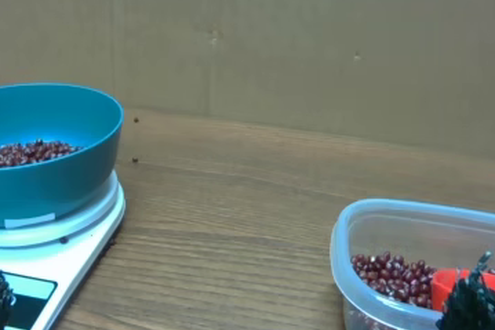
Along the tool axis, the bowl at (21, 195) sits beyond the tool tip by 19.2 cm.
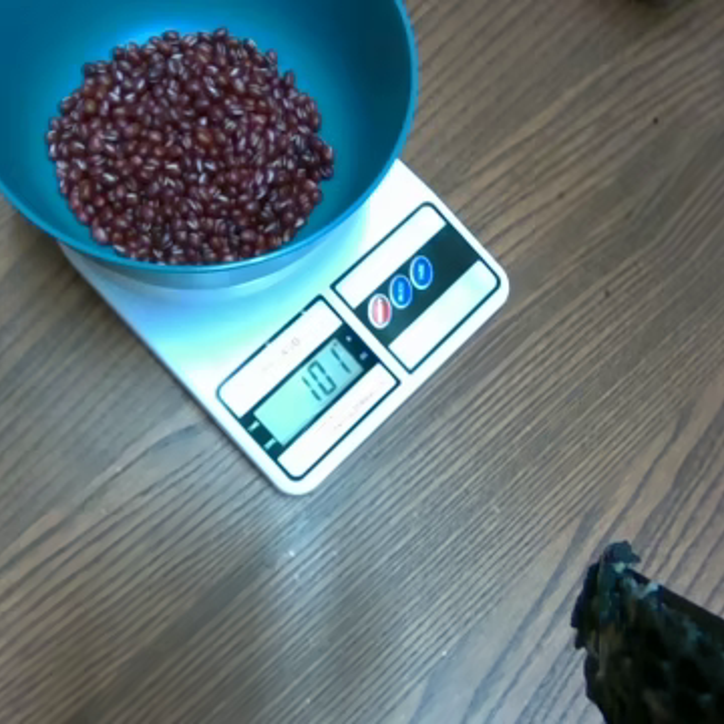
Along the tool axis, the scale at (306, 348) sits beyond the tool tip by 20.0 cm.
